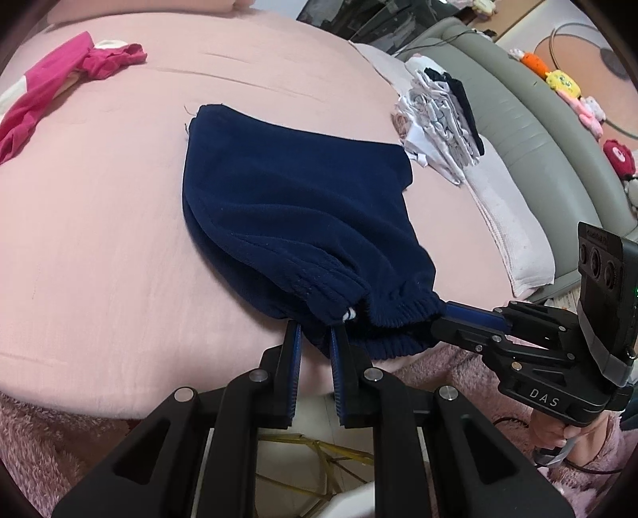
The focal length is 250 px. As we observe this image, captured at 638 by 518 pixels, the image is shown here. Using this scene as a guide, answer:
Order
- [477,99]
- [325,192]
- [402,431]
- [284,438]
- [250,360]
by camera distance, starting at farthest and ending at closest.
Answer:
1. [477,99]
2. [284,438]
3. [325,192]
4. [250,360]
5. [402,431]

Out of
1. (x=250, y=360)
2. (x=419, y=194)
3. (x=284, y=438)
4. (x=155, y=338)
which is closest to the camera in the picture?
(x=155, y=338)

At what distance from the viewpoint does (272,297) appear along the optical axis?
0.13 meters

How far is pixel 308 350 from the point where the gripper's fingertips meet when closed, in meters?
0.03

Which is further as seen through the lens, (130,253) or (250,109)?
(250,109)

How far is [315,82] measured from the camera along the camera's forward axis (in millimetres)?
361

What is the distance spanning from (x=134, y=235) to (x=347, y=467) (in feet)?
2.23

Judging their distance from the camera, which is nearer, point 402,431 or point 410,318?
point 402,431

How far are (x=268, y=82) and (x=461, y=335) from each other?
38.6 cm

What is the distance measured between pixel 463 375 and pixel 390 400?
293 millimetres

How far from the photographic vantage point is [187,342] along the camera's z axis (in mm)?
117

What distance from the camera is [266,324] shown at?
5.70 inches

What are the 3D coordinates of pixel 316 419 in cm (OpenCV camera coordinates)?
(0.7, 39.5, 53.4)

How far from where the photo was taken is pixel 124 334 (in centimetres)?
10.0

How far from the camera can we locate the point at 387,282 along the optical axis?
0.16m

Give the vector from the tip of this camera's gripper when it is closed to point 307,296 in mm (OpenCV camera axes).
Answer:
(-3, -19, -11)

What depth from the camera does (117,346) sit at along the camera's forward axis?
0.10 m

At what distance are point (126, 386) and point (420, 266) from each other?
0.740ft

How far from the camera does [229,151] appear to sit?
6.68 inches

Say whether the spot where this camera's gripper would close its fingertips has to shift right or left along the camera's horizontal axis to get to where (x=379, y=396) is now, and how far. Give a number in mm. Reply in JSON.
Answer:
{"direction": "right", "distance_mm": 20}

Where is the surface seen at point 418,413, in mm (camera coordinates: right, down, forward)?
(33, 47, 61)

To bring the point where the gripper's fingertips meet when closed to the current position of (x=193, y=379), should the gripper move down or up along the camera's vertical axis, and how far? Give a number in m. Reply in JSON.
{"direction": "down", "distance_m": 0.027}

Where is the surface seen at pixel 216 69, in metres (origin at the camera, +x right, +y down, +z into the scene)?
(-0.138, -0.276, 0.246)

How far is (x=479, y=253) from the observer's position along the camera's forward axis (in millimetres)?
361

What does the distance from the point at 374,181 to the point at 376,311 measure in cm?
15.3

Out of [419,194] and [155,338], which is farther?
[419,194]

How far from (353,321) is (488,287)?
1.070ft
